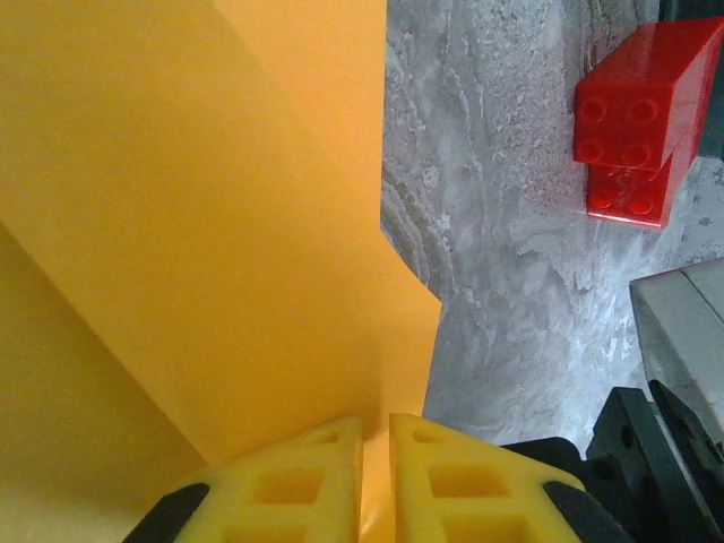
Q: Let me know the depth of the small red block at column 634, row 120.
Options: 8.1 centimeters | 29.9 centimeters | 15.5 centimeters
A: 15.5 centimeters
Q: Next: point column 585, row 363 or point column 525, row 145, which is closer to the camera?
Options: point column 585, row 363 | point column 525, row 145
A: point column 525, row 145
Q: How far into the scene is point column 300, row 226, counting from the camera?
Options: 7.7 centimeters | 3.8 centimeters
A: 7.7 centimeters
Q: In this image, which is closer: point column 306, row 240 or point column 231, row 513?
Options: point column 231, row 513 | point column 306, row 240
A: point column 231, row 513
Q: Point column 513, row 212 vs point column 72, row 402: is the first one farther from the camera?
Options: Yes | No
A: Yes
Q: Say how far the small red block at column 634, row 120 is from point column 525, row 145.
Options: 2.2 centimeters | 4.4 centimeters | 1.1 centimeters
A: 4.4 centimeters
